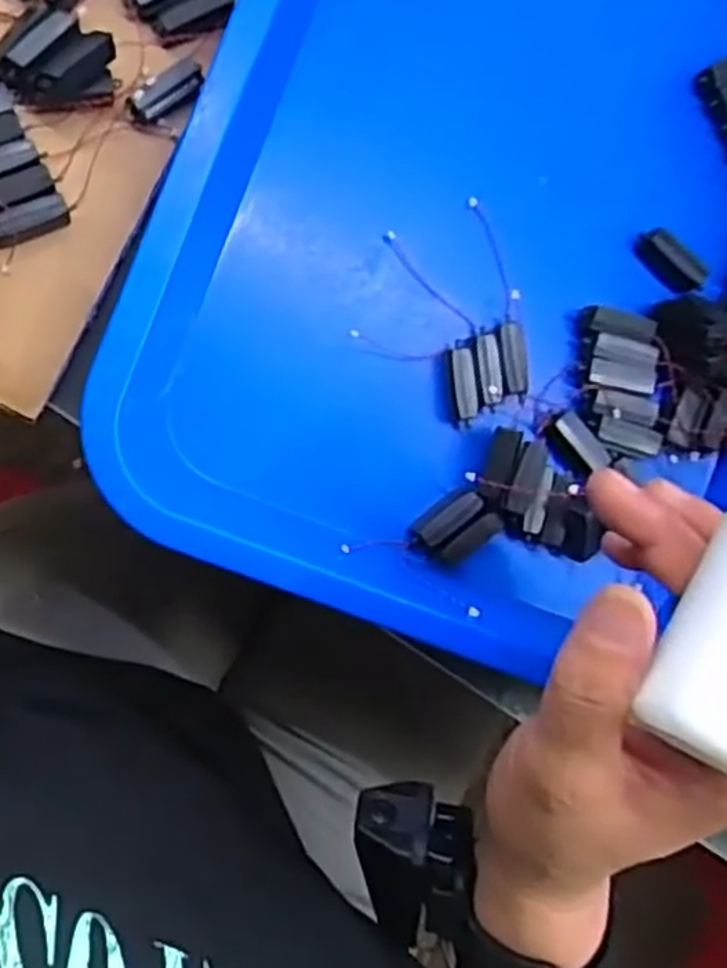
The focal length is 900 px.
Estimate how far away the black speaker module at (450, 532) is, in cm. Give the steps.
Endpoints: (419, 553), (489, 501)
Real size ≈ 3.3 cm
Size in pixels = sqrt((489 - 419)^2 + (553 - 501)^2) = 87 px
Distance from the camera = focal length * real size / size in pixels = 900 * 3.3 / 87 = 34.1 cm
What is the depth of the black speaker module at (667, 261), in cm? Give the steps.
Endpoints: (641, 233), (702, 289)
Real size ≈ 3.3 cm
Size in pixels = sqrt((702 - 641)^2 + (289 - 233)^2) = 83 px
Distance from the camera = focal length * real size / size in pixels = 900 * 3.3 / 83 = 35.8 cm
